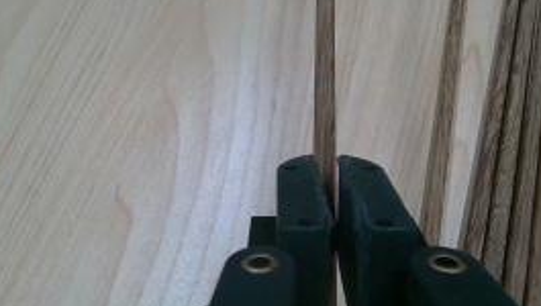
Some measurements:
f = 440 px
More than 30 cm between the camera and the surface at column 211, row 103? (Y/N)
N.
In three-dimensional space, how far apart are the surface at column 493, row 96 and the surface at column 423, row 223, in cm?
6.0 cm.
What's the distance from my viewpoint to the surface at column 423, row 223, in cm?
15.6 cm.
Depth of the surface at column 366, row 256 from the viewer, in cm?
7.6 cm.
